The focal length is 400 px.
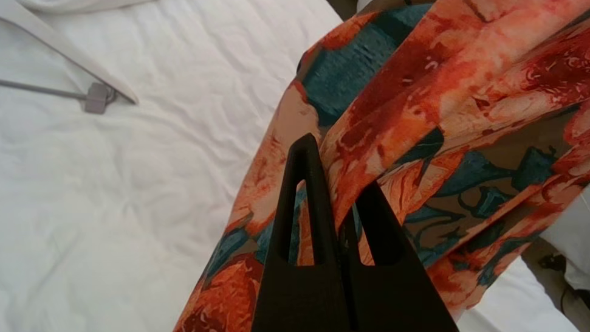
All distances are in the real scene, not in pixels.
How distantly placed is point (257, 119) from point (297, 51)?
20.2 centimetres

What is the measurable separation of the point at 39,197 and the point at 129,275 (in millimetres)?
163

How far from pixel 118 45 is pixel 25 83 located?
16.3 cm

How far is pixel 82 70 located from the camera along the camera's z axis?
63.6 centimetres

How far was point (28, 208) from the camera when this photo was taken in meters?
0.503

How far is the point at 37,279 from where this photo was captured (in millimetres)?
464

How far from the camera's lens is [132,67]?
0.669 m

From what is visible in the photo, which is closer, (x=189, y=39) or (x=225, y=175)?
(x=225, y=175)

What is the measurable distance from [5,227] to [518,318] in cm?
76.2

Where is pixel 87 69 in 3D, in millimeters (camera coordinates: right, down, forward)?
(-333, -156, 620)

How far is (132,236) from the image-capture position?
20.65 inches

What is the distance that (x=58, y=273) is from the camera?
474 mm

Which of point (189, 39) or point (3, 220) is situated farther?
point (189, 39)

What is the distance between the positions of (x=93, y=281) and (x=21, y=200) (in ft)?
0.485

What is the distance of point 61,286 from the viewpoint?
468mm

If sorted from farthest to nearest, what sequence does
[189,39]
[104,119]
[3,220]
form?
[189,39]
[104,119]
[3,220]

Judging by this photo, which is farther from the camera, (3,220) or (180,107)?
(180,107)

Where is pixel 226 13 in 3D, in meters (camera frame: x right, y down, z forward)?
(-0.141, -0.316, 0.805)

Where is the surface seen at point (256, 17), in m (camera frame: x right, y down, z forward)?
(-0.082, -0.314, 0.824)

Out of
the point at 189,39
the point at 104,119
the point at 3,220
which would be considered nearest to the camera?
the point at 3,220

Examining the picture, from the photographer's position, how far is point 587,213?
41.22 inches

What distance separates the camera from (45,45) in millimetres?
631

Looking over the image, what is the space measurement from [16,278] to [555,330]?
79.9 centimetres
